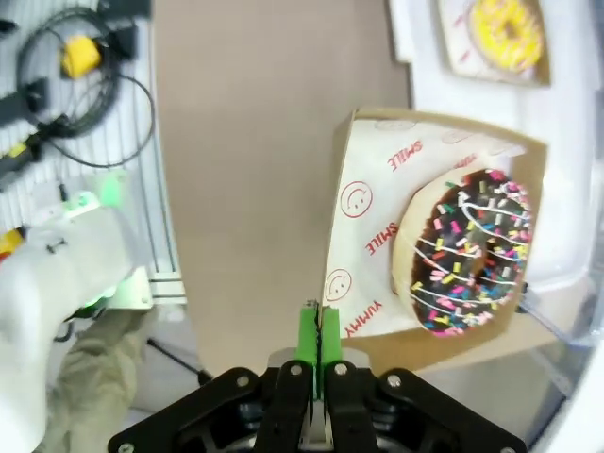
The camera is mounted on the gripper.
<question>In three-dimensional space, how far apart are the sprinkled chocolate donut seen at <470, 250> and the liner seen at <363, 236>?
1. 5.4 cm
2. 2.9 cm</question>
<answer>1.</answer>
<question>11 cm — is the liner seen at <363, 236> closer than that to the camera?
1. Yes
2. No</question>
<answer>2.</answer>
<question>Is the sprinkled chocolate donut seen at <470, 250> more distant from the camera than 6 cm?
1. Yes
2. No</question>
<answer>1.</answer>
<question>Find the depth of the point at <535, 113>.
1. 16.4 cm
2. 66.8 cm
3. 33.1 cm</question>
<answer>3.</answer>
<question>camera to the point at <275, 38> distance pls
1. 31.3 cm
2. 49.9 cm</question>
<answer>1.</answer>
